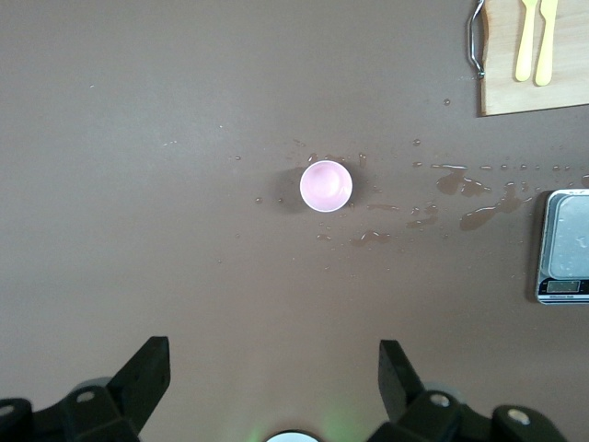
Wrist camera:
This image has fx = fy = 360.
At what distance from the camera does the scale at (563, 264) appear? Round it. Looks like 59cm.
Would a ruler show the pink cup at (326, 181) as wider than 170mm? nope
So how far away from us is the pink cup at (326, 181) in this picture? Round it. Looks like 58cm.
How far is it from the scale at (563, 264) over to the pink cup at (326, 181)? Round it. I'd say 42cm.
